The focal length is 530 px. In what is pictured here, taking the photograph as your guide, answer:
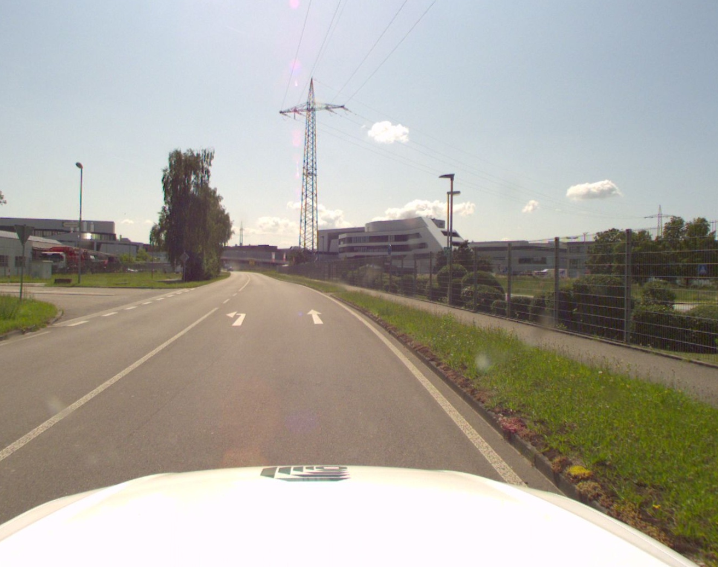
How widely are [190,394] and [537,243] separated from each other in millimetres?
9946

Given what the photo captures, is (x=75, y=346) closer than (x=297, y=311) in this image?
Yes

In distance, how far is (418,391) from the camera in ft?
22.0

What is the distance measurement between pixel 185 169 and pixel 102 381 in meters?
51.4

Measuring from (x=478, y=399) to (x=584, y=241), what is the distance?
6973mm

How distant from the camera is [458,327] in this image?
10956 millimetres

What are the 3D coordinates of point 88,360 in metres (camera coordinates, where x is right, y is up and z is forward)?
(-4.66, -1.30, 8.67)

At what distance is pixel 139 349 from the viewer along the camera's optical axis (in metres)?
9.75

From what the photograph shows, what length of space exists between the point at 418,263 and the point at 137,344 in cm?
1600

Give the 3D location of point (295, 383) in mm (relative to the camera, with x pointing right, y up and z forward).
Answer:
(-867, -1290, 6977)

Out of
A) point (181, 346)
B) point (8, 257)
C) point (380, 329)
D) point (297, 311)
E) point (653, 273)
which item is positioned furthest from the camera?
point (8, 257)

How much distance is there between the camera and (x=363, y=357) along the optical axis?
886 centimetres

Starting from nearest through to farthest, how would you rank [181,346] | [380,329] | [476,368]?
[476,368]
[181,346]
[380,329]

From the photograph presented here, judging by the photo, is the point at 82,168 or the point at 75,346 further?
the point at 82,168

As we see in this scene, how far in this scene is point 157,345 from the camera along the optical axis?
10.4m

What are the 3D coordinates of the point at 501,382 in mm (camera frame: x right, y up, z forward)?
(1508, -1056, 6047)

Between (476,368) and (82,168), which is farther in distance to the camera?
(82,168)

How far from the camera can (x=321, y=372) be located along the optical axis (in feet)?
24.9

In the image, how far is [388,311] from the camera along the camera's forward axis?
15.2 m

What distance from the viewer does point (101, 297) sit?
25.3 m

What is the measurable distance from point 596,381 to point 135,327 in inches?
451

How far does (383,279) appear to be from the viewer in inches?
1265

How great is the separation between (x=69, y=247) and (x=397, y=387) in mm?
66937
